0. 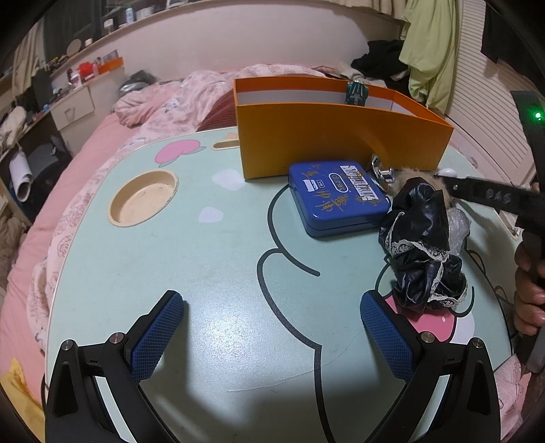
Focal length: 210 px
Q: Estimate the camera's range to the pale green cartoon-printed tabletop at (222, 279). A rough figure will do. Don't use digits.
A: one hundred twenty-five millimetres
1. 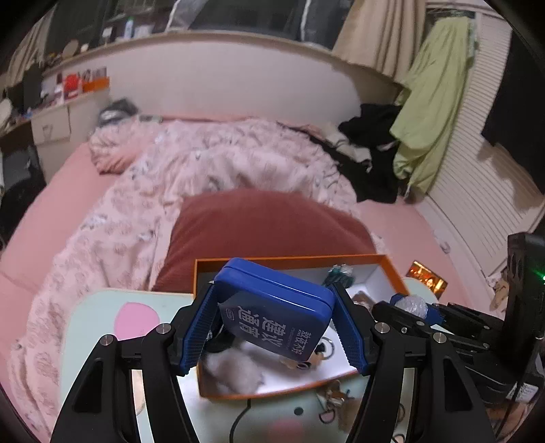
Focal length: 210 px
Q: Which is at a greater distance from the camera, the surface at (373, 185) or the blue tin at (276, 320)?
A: the surface at (373, 185)
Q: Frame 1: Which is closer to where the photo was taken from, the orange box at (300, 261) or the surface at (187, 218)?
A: the orange box at (300, 261)
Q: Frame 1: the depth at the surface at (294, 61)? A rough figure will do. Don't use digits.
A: eight hundred eighty-three millimetres
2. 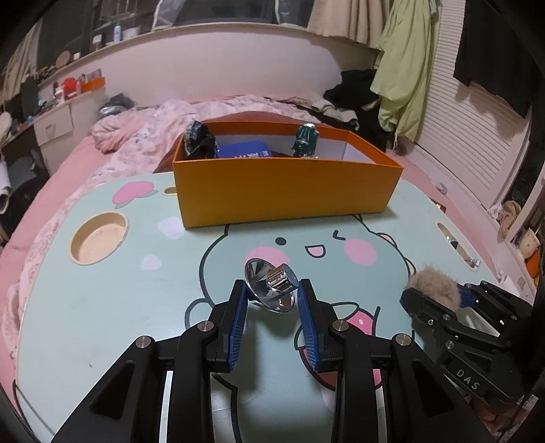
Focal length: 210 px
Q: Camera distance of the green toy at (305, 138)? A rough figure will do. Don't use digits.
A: two hundred fifty millimetres
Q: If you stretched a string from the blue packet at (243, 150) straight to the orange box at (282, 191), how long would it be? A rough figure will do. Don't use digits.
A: seventy-eight millimetres
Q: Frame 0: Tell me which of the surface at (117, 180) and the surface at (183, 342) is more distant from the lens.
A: the surface at (117, 180)
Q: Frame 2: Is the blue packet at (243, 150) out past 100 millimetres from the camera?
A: yep
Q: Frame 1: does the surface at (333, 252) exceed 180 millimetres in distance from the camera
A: yep
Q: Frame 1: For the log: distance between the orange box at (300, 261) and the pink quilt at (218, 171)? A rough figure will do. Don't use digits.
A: three hundred eighteen millimetres
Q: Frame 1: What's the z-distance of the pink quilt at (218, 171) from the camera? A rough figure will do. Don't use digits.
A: four hundred forty-six millimetres
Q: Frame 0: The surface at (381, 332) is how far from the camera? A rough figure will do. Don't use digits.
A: eighty-one millimetres
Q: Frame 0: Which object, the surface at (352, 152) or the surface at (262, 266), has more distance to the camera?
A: the surface at (352, 152)
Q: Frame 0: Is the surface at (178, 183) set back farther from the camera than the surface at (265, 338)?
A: yep
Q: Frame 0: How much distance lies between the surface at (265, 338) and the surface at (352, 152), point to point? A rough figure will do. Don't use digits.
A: one hundred sixty-two millimetres
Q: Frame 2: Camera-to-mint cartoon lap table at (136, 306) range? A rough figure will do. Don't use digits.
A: one hundred twenty-five millimetres
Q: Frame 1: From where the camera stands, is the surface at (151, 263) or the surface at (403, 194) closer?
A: the surface at (151, 263)
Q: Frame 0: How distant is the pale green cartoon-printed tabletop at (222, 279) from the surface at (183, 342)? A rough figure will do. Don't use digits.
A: forty-six millimetres
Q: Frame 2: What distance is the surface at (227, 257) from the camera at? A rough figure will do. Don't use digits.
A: one hundred sixty-nine millimetres
